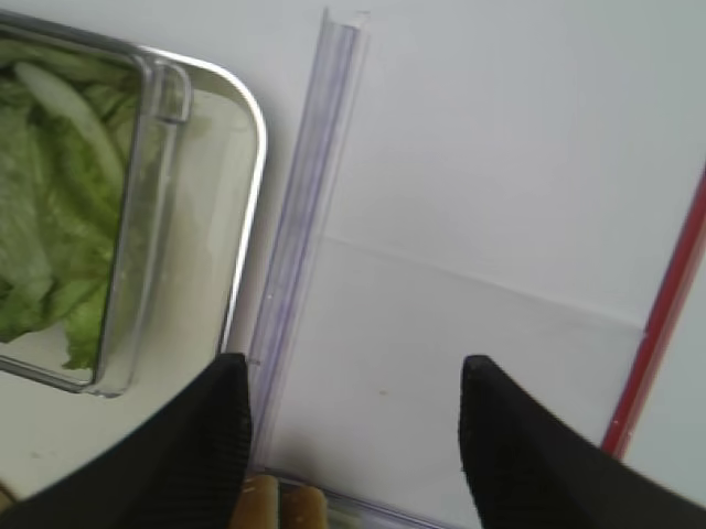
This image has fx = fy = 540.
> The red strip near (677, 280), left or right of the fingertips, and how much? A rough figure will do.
Probably 14 centimetres to the right.
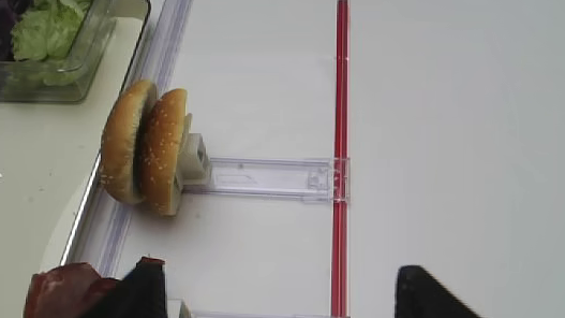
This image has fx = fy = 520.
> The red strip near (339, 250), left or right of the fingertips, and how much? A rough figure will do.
Probably 4 centimetres to the right.
